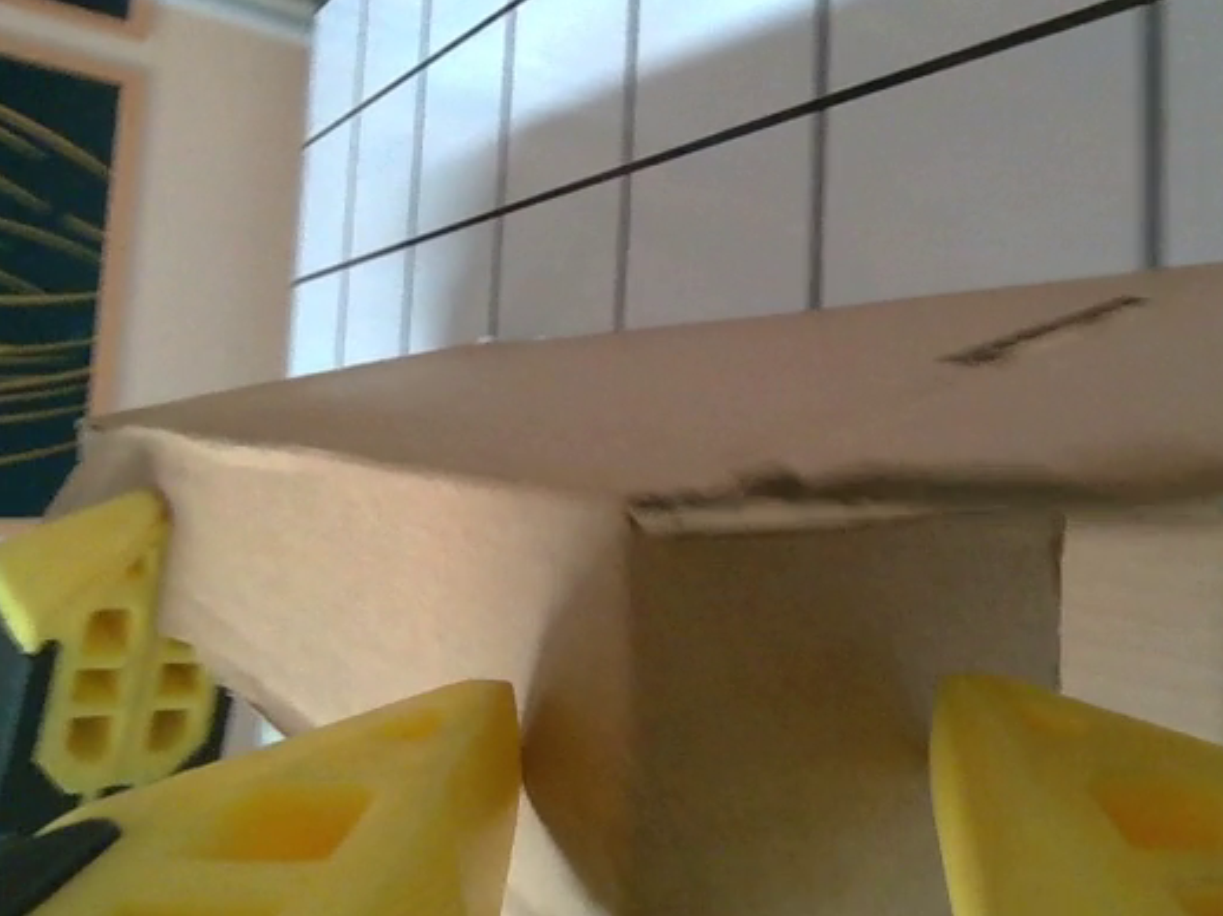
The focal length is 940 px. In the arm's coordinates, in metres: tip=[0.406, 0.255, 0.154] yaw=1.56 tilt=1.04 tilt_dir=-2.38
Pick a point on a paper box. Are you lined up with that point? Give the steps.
Paper box: at (723, 544)
Spot straight below the gripper: (726, 727)
Gap right in the picture ≈ 0.011 m
Gap up in the picture ≈ 0.018 m
Picture right, in the arm's axes = (cos(yaw), sin(yaw)) = (cos(1.56), sin(1.56)) = (0.011, 1.000)
Picture up, in the arm's axes = (-sin(yaw), cos(yaw)) = (-1.000, 0.011)
Move = gap right × picture right + gap up × picture up = 0.011 × (0.011, 1.000) + 0.018 × (-1.000, 0.011) = (-0.018, 0.011) m
Goal = tip + move = (0.406, 0.255) + (-0.018, 0.011) = (0.388, 0.266) m
Distance to move = √((-0.018)² + 0.011²) = 0.021 m
Lined up (within 0.02 m)? 0.021 ≥ 0.02, so no
